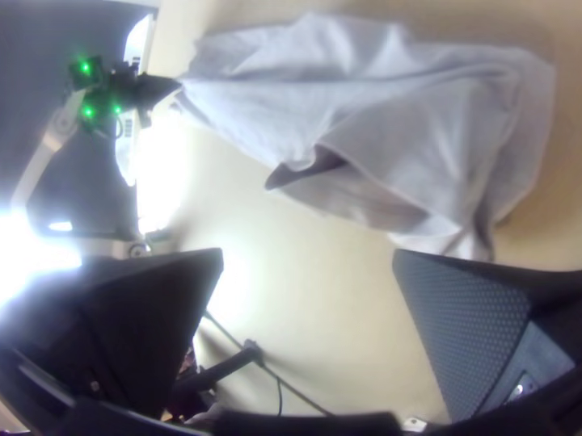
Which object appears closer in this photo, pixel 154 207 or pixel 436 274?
pixel 436 274

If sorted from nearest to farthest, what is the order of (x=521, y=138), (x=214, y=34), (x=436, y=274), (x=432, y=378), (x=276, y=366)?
(x=436, y=274) < (x=521, y=138) < (x=432, y=378) < (x=214, y=34) < (x=276, y=366)

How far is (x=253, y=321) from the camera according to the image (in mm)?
459

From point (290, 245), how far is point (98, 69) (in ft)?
1.423

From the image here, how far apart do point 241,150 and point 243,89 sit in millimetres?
88

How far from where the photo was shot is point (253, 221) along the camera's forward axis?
1.315 ft

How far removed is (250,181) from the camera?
0.386 metres

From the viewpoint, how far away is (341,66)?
236 millimetres

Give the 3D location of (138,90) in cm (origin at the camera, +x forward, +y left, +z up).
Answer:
(40.8, 28.1, 21.9)

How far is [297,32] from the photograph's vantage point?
0.248m

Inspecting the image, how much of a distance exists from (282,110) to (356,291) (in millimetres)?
223

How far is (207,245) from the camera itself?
20.06 inches

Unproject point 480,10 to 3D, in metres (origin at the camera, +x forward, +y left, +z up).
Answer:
(0.146, -0.163, 0.175)

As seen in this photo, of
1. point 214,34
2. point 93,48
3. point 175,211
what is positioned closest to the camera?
point 214,34

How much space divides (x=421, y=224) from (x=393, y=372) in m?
0.225

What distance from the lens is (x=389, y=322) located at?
281 mm

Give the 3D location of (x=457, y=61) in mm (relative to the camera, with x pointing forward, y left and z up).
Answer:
(142, -114, 105)

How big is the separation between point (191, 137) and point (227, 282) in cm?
27.6

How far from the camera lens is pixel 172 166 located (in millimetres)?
563

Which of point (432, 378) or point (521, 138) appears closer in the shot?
point (521, 138)

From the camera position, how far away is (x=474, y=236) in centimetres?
15.5

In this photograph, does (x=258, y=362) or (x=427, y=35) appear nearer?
(x=427, y=35)

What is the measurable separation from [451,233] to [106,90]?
0.520 metres
